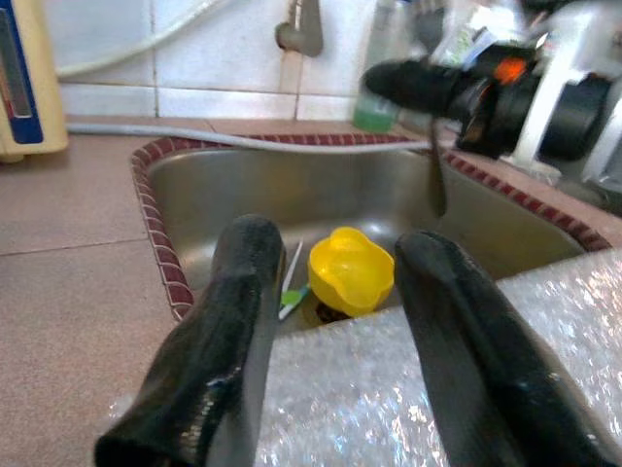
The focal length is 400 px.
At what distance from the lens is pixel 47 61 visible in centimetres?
27.8

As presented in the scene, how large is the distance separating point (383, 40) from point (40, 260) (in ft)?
1.568

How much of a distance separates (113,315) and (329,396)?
4.93 inches

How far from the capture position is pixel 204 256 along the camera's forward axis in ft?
1.536

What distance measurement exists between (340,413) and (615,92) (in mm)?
193

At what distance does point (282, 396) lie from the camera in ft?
0.459

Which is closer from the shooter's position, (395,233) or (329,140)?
(329,140)

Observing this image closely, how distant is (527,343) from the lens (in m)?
0.063

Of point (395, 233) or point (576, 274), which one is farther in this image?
point (395, 233)

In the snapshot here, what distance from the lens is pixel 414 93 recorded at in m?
0.232

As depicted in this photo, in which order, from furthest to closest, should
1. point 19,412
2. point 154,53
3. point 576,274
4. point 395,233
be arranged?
point 395,233
point 154,53
point 576,274
point 19,412

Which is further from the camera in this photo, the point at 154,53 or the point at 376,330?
the point at 154,53

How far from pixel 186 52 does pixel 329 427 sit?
1.481 ft

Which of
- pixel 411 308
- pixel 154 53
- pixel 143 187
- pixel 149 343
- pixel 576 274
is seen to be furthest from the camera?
pixel 154 53

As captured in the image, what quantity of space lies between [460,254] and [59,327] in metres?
0.191

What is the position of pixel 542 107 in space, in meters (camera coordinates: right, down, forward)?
(0.115, -0.063, 0.192)

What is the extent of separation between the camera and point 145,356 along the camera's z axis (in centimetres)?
18.3

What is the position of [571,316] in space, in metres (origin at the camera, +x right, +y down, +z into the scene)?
(0.148, 0.048, 0.220)

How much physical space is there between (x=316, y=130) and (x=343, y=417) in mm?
447

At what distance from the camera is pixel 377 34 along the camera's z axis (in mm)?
523

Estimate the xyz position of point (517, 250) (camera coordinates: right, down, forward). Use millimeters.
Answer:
(248, 21, 469)

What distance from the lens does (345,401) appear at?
0.145 m

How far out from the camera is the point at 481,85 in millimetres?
203
